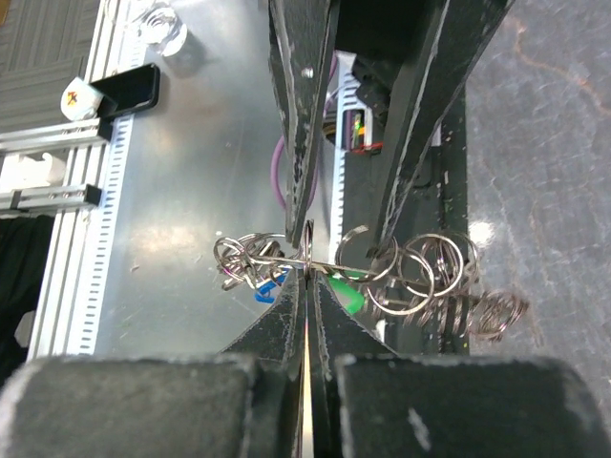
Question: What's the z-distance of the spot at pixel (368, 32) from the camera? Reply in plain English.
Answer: The distance between the lens and the spot at pixel (368, 32) is 14.6 centimetres.

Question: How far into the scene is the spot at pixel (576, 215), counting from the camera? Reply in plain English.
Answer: From where the picture was taken, the spot at pixel (576, 215) is about 41.6 centimetres away.

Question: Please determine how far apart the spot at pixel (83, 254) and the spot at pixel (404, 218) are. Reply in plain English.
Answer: The real-world distance between the spot at pixel (83, 254) and the spot at pixel (404, 218) is approximately 47.9 centimetres.

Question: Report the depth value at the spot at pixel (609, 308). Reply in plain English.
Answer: The spot at pixel (609, 308) appears at a camera distance of 38.7 centimetres.

